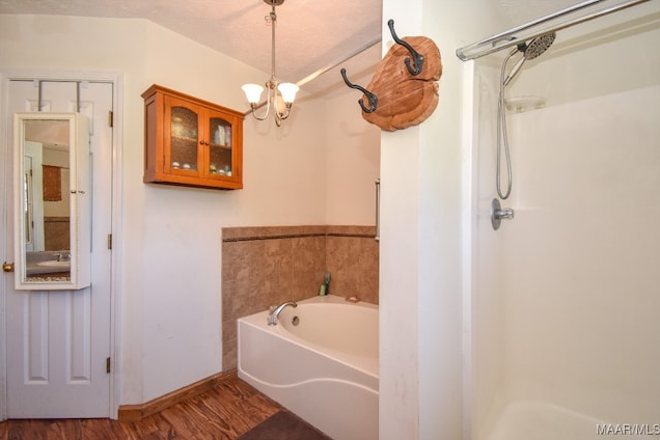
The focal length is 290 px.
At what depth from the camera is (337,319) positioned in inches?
94.7

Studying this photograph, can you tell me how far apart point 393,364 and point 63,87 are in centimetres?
225

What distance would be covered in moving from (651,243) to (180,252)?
259 cm

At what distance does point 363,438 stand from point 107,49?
256cm

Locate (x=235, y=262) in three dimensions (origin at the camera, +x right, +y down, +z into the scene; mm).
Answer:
(-704, 313, 2146)

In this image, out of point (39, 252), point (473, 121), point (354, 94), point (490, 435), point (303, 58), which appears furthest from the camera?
point (354, 94)

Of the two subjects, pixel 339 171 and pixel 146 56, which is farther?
pixel 339 171

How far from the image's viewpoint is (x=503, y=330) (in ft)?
5.56

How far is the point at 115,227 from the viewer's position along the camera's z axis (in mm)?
1697

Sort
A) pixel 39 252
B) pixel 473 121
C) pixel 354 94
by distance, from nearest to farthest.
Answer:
pixel 473 121 < pixel 39 252 < pixel 354 94

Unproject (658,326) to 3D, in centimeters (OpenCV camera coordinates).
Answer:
(160, 52, 140)

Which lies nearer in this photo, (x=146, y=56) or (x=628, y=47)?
(x=628, y=47)

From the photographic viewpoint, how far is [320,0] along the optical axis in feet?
5.08

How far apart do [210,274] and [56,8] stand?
174 cm

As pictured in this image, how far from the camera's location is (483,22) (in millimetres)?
1330

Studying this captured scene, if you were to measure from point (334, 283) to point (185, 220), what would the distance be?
1.43 metres

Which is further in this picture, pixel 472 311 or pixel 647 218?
pixel 647 218

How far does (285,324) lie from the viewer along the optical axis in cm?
225

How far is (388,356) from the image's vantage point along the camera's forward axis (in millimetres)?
999

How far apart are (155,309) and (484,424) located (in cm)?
186

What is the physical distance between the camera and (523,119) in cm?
173

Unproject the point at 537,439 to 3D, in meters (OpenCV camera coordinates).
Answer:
(1.06, 1.12, 1.47)

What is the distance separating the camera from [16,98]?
1.63 m
